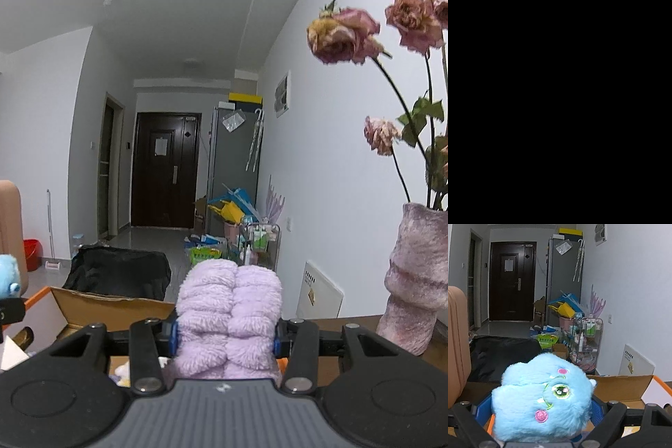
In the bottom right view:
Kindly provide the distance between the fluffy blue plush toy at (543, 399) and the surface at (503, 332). 3.65m
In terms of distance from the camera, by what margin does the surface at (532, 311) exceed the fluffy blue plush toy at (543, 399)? 4.52m
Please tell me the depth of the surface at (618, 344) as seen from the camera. 1.54m
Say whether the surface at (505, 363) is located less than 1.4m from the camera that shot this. yes
